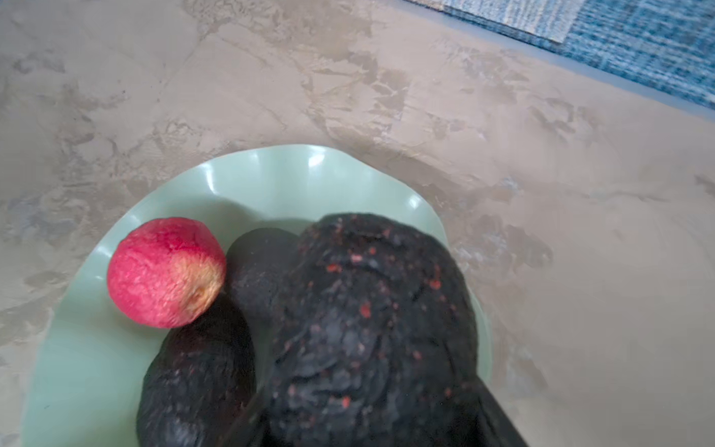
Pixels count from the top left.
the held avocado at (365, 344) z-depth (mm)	70
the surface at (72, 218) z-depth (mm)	287
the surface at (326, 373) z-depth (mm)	70
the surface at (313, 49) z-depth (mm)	347
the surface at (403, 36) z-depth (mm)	349
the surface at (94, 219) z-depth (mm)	286
